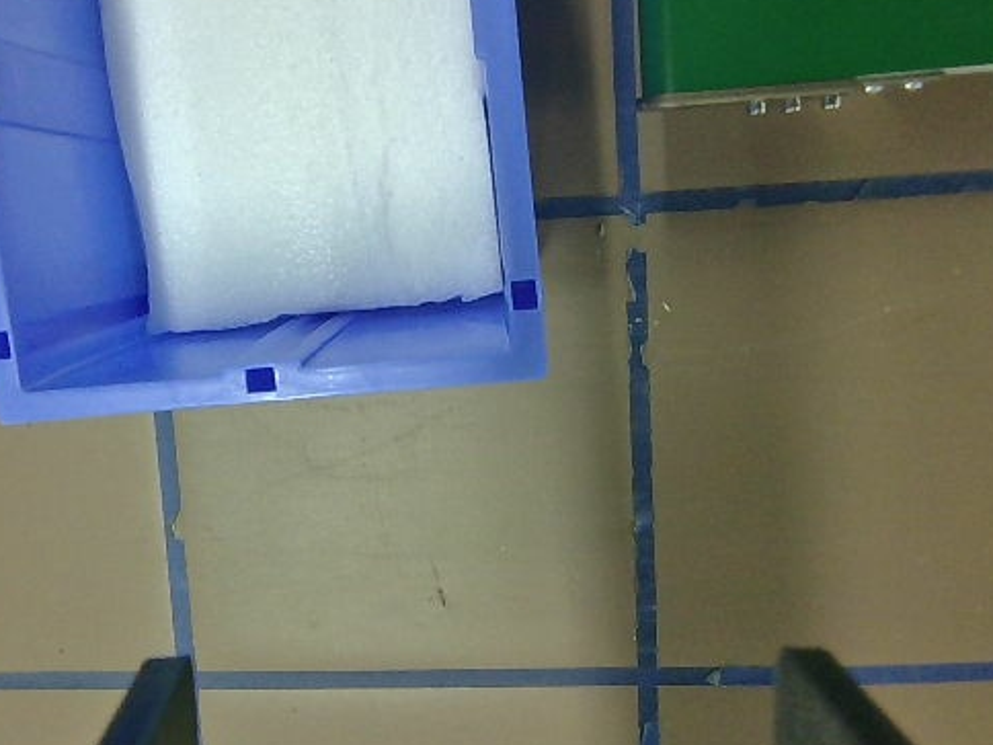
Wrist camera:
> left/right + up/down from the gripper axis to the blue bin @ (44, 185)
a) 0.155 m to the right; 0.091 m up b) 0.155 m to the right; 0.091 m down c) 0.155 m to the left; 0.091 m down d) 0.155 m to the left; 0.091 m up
d) 0.155 m to the left; 0.091 m up
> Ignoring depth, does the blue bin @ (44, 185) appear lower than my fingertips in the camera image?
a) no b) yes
a) no
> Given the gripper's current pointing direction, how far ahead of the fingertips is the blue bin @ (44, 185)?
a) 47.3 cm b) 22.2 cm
b) 22.2 cm
